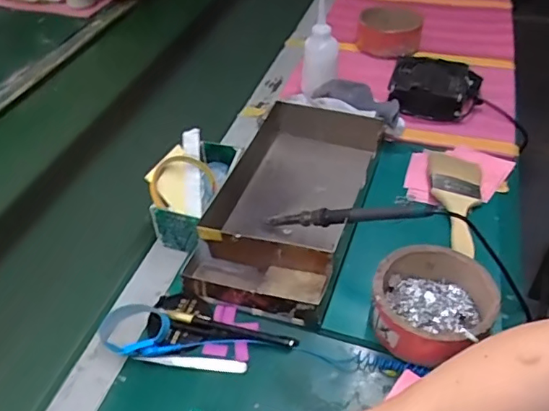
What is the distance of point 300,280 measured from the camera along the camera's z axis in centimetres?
57.0

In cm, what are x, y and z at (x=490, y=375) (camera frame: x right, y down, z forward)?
(13.0, 10.3, 31.7)

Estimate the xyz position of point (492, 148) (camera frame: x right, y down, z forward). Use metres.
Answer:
(0.329, -0.087, 0.791)

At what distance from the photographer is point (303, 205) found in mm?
708

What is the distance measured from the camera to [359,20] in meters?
1.019

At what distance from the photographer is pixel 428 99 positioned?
0.822 m

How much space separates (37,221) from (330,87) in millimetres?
463

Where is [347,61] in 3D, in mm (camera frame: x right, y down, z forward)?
(140, -277, 1011)

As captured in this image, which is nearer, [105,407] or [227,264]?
[105,407]

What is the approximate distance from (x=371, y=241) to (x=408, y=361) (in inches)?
6.66

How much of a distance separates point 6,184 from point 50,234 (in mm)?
212

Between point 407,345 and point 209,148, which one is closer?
point 407,345

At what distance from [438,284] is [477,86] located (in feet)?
1.480

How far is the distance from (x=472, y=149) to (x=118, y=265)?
550 mm

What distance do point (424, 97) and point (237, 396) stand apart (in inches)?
21.34

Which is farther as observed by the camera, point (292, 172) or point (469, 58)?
point (469, 58)

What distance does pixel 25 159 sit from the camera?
35.56 inches

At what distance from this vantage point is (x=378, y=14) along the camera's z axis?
104.5cm

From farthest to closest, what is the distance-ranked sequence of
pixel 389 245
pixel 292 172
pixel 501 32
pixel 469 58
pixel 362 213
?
pixel 501 32 → pixel 469 58 → pixel 292 172 → pixel 389 245 → pixel 362 213

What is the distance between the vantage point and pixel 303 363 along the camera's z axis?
542 mm

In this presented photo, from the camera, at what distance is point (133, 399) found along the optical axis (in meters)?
0.517

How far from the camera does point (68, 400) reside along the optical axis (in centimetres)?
52.3

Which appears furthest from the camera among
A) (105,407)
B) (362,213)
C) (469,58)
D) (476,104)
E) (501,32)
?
(501,32)
